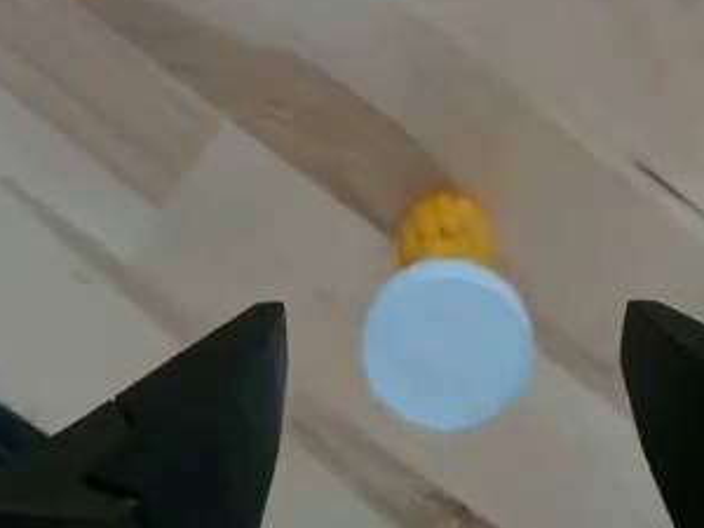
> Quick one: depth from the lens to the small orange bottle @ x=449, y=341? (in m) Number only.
0.123
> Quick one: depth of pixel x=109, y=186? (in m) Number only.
0.186
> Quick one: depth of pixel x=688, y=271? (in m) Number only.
0.171
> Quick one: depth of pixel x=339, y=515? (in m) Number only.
0.209
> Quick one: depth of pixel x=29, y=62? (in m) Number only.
0.178
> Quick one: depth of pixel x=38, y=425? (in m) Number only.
0.214
